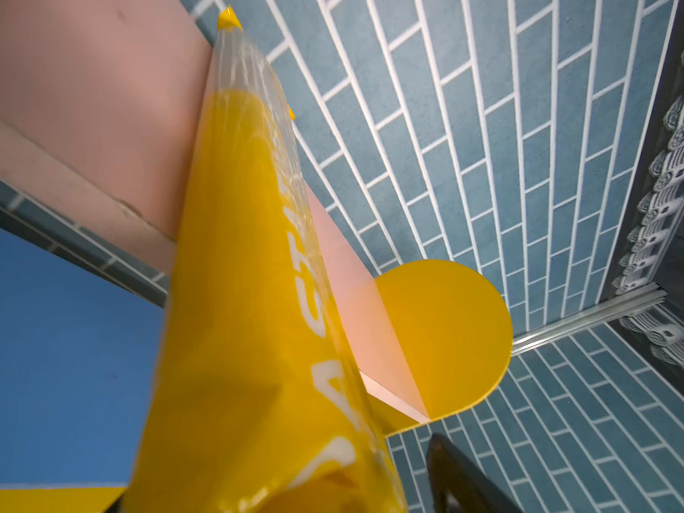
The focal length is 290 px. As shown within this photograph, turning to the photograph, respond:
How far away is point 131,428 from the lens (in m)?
0.267

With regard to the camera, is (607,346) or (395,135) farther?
(607,346)

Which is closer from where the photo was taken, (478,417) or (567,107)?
(567,107)

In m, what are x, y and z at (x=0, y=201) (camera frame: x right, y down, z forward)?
(-0.431, -0.068, 0.320)

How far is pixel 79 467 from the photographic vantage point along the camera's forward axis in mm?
213

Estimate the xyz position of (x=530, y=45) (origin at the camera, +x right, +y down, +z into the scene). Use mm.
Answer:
(203, -216, 365)

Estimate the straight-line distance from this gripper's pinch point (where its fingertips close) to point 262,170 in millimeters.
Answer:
91

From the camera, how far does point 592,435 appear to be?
659mm

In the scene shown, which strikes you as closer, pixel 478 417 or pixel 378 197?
pixel 378 197

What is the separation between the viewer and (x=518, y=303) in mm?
709

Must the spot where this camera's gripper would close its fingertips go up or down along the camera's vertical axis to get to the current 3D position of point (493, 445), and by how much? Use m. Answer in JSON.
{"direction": "down", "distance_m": 0.371}

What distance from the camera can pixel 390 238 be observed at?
500 mm

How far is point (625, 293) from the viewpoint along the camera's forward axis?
76.9cm

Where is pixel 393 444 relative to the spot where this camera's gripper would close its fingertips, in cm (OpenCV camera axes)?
(15.5, 44.2, 71.5)

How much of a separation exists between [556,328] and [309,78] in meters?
0.826

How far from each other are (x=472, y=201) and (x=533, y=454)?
58.1 cm

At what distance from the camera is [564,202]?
52.9 cm

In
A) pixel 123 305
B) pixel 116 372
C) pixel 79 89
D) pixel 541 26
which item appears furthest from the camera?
pixel 541 26

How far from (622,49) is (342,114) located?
1.067ft

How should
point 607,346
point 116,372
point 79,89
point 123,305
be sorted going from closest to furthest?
point 79,89
point 116,372
point 123,305
point 607,346

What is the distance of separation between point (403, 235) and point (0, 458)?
51.2 centimetres

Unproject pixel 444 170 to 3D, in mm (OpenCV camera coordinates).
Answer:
(142, -112, 441)

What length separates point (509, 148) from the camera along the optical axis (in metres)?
0.440

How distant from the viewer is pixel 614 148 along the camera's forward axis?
0.479 meters

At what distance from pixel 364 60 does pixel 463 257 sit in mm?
366

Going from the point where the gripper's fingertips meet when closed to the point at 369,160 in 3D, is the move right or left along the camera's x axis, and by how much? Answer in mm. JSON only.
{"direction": "right", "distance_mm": 45}

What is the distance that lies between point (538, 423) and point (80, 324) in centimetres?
90.8
